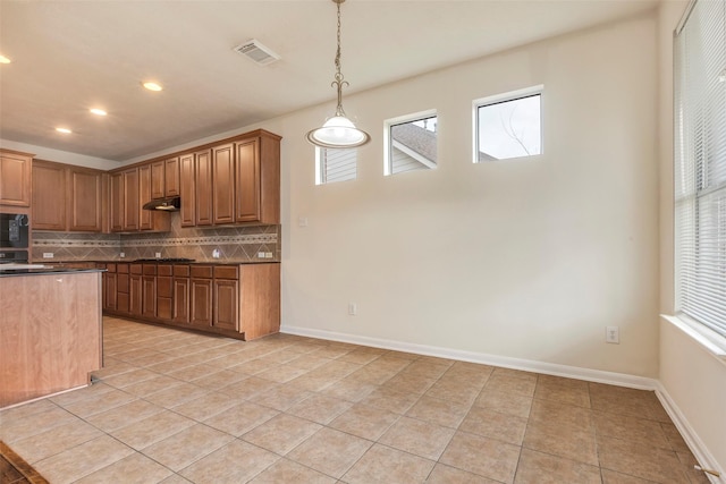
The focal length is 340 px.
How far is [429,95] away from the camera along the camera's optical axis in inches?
133

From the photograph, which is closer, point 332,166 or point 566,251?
point 566,251

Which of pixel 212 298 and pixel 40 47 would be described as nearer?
pixel 40 47

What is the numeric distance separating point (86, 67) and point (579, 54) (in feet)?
14.0

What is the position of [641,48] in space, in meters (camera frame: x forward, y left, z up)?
(2.55, -2.07, 1.44)

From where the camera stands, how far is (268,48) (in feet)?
9.48

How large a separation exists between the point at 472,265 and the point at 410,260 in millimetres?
617

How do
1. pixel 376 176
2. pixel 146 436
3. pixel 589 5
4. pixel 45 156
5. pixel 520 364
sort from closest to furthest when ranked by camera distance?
pixel 146 436 → pixel 589 5 → pixel 520 364 → pixel 376 176 → pixel 45 156

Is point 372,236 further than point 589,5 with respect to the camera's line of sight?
Yes

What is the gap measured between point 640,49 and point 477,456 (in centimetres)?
304

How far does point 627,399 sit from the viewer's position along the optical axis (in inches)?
93.0

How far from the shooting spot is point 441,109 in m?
3.32

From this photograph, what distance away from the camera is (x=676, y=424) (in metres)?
2.01

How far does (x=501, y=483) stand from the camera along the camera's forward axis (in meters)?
1.54

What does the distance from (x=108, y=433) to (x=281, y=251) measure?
2.67 m

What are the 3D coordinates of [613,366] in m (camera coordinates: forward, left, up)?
(2.62, -1.91, -0.95)

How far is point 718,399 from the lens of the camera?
1.56m

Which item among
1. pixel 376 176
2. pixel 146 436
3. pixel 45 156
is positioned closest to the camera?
pixel 146 436

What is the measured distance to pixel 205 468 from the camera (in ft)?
5.35

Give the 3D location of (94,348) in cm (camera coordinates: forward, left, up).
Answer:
(267, 208, -83)

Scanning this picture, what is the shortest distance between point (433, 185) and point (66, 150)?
6.13 meters

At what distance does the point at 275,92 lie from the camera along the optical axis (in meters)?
3.72

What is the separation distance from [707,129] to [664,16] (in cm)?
112
